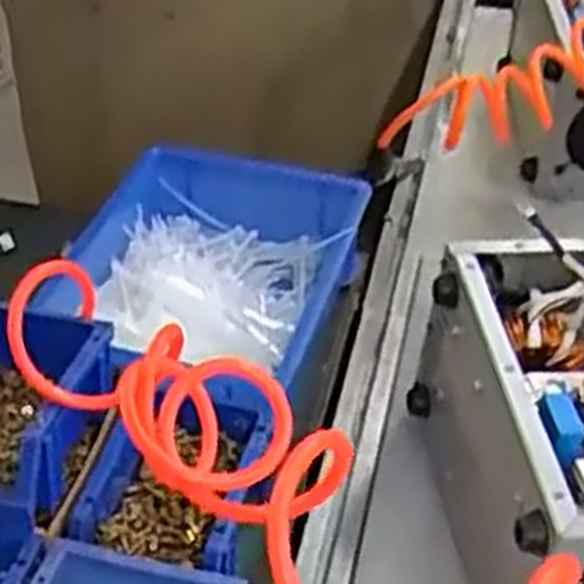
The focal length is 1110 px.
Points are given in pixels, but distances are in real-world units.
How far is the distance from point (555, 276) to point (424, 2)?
959mm

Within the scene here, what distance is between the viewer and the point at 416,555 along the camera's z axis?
810 millimetres

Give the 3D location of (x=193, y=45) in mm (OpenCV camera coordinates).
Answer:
(-155, -376, 1766)

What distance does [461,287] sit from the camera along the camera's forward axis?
2.549 ft

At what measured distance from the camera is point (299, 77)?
178.5 centimetres

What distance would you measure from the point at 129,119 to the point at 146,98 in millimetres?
55

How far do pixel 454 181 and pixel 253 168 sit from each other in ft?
0.837

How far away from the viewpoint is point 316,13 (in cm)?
172.6

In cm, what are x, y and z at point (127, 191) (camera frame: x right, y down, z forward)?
(-14.4, -8.7, 98.1)

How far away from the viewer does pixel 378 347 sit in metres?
0.961

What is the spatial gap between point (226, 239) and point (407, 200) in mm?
243

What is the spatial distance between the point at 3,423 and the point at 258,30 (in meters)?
1.120

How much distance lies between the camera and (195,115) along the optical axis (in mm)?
1815

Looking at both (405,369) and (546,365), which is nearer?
(546,365)

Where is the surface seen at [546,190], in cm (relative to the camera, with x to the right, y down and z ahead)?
(25.5, -10.0, 115.8)

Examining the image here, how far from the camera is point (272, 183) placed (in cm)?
101.3

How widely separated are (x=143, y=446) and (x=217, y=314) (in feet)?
1.242

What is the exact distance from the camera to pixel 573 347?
78.3 cm

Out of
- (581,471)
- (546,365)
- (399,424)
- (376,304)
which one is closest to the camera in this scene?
(581,471)

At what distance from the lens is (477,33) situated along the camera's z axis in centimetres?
146.8

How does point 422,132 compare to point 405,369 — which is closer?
point 405,369

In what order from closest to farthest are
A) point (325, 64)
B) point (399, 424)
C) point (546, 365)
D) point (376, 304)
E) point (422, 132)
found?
point (546, 365) < point (399, 424) < point (376, 304) < point (422, 132) < point (325, 64)
